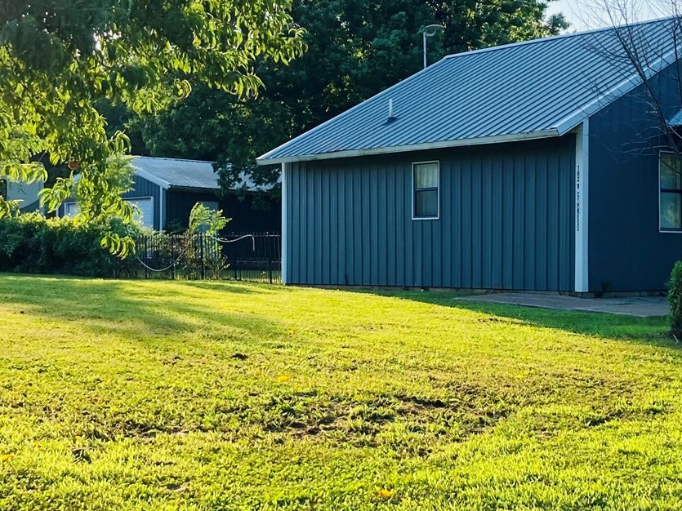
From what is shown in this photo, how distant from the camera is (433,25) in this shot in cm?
2465

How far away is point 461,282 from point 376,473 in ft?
38.1

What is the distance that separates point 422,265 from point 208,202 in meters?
14.6

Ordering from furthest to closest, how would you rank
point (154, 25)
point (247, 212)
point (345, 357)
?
point (247, 212) > point (345, 357) > point (154, 25)

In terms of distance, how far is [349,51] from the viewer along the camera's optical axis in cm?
2837

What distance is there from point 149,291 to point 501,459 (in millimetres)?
10075

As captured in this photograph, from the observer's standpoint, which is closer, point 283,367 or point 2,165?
point 2,165

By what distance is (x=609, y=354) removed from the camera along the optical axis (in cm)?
847

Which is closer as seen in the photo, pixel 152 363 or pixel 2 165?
pixel 2 165

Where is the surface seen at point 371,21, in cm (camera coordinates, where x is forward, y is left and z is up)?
(2895, -93, 707)

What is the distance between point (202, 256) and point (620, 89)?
970cm

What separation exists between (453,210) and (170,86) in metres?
10.5

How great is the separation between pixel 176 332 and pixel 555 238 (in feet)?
24.4

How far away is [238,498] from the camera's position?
4362mm

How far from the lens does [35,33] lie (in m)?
4.31

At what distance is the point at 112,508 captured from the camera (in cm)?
421

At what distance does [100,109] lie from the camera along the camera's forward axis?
670 centimetres

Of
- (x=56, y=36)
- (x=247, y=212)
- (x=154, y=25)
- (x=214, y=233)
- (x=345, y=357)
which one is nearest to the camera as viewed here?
(x=56, y=36)

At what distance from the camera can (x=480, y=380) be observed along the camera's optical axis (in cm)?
715

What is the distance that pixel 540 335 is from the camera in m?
9.74

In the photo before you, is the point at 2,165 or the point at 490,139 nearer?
the point at 2,165

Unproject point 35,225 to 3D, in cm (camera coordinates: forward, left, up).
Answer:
(2087, 648, 65)

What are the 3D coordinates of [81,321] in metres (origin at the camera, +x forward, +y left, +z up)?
(10.00, 2.64, -0.67)
